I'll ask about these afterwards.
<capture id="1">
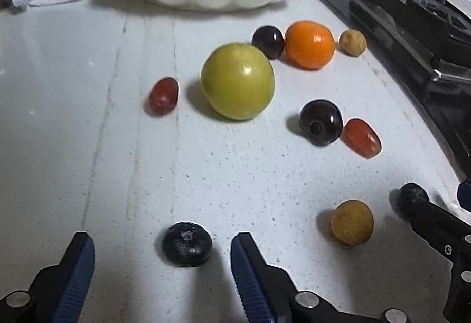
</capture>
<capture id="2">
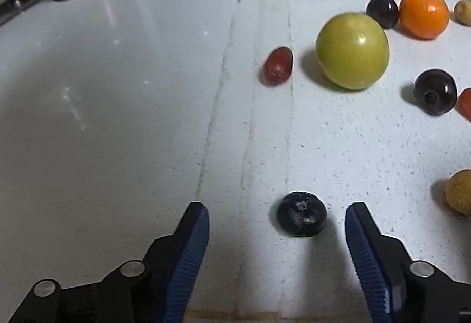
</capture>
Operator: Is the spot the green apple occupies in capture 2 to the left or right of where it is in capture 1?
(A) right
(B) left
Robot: A
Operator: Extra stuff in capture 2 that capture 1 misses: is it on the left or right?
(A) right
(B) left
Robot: B
